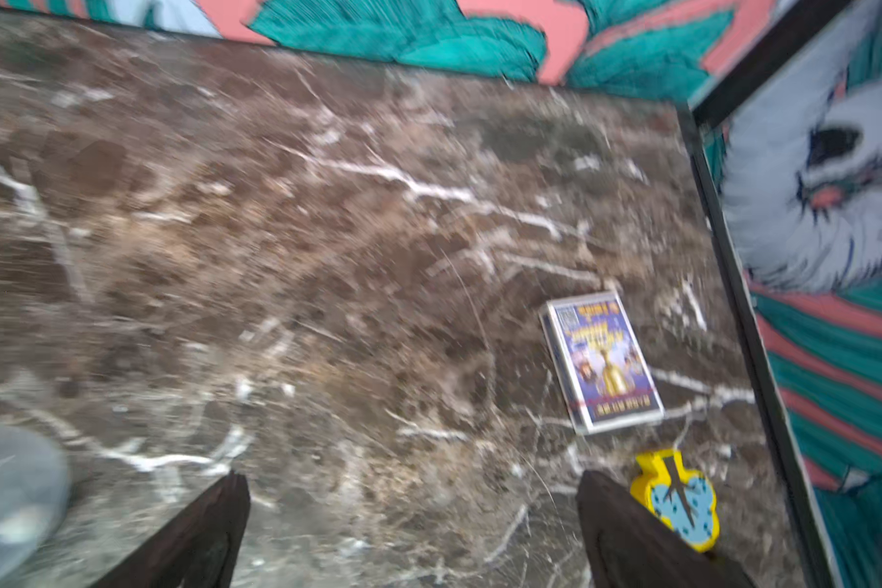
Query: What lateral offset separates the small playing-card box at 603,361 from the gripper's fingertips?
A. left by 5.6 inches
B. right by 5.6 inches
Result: B.
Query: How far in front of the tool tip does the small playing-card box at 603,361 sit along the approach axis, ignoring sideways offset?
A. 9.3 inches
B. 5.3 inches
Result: B.
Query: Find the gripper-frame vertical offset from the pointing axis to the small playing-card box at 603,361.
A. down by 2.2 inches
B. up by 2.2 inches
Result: A.
